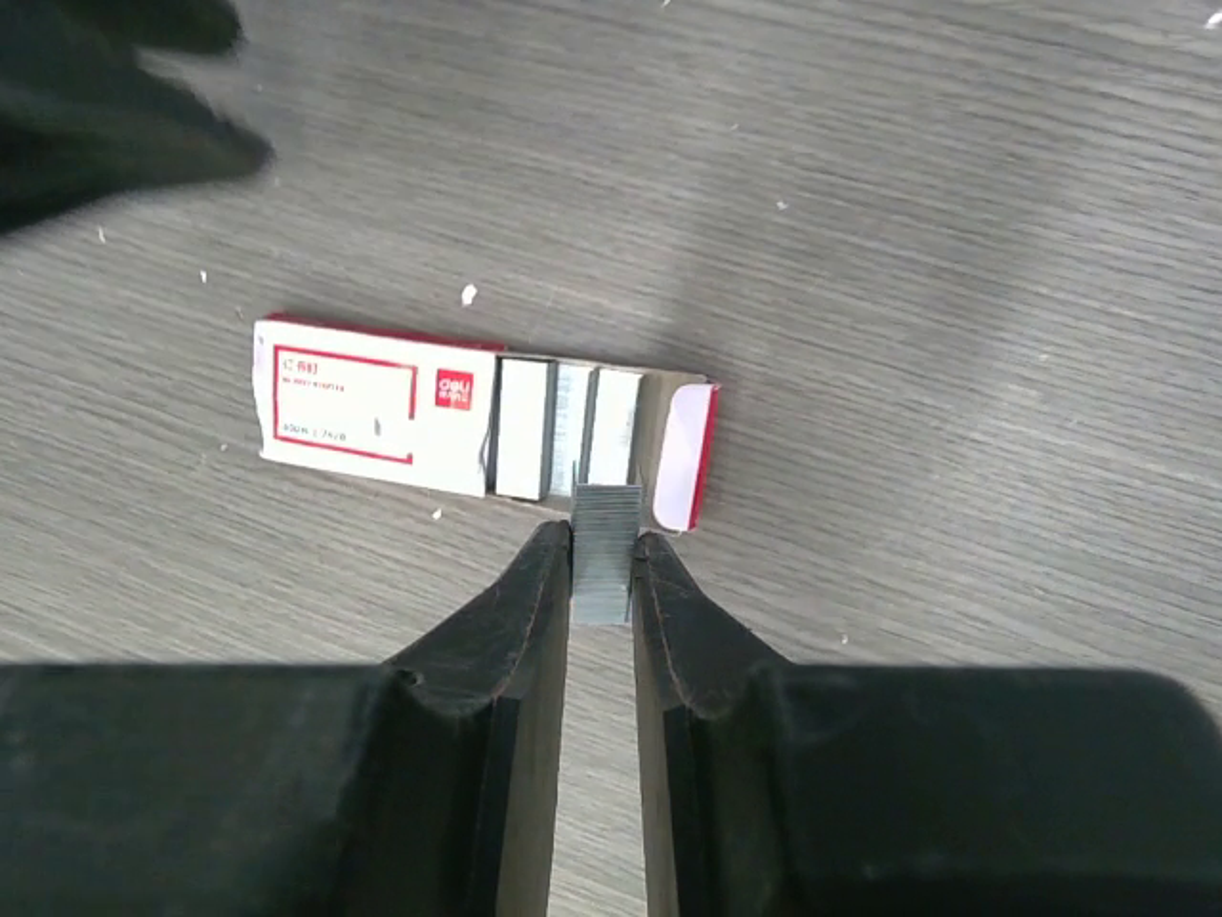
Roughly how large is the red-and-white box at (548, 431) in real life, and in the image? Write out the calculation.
Actual size ≈ 12.4 cm
Opposite edges: (253, 386), (708, 456)
Size in the image = √((708 − 253)² + (456 − 386)²) = 460 px
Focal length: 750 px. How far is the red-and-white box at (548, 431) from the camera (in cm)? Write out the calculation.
Depth = focal length × actual size / size in the image = 750 × 12.4 / 460 = 20.2 cm
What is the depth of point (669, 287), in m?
0.186
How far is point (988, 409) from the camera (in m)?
0.177
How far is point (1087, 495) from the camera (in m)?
0.177
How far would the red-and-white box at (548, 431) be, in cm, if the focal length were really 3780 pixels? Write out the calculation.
Depth = focal length × actual size / size in the image = 3780 × 12.4 / 460 = 101.9 cm
